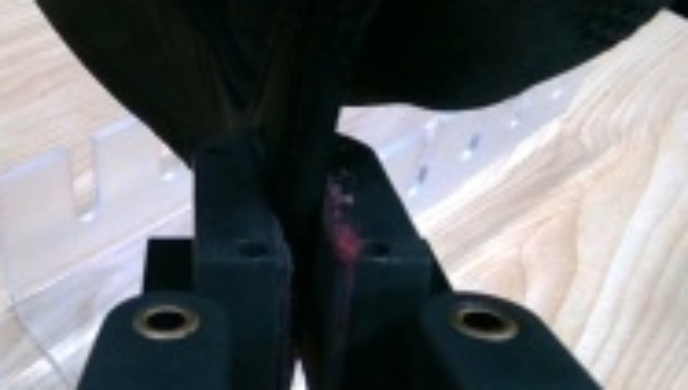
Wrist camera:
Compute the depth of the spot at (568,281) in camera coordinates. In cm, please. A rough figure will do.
36 centimetres
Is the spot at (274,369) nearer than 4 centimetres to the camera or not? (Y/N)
N
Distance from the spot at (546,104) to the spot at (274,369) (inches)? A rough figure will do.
14 inches
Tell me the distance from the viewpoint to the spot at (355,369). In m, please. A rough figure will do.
0.09 metres
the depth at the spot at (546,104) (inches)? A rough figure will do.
17 inches
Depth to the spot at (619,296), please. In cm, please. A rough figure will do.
36 centimetres
